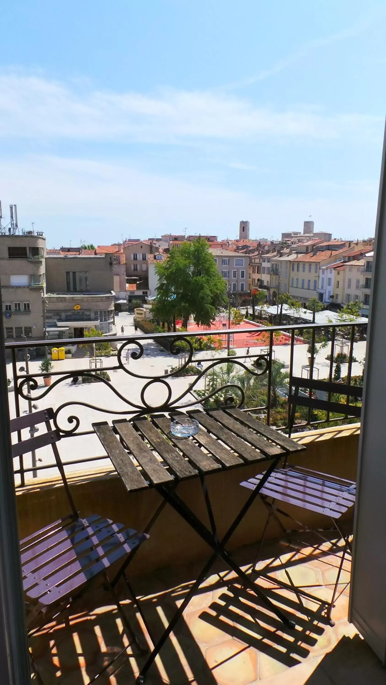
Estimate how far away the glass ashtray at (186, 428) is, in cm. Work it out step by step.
Opposite edges: (169, 428), (198, 428)
Real size ~ 13.8 cm
Size in the image = 198 - 169 = 29 px
Focal length ~ 430 px
Distance = focal length * real size / size in the image = 430 * 13.8 / 29 = 204.6 cm
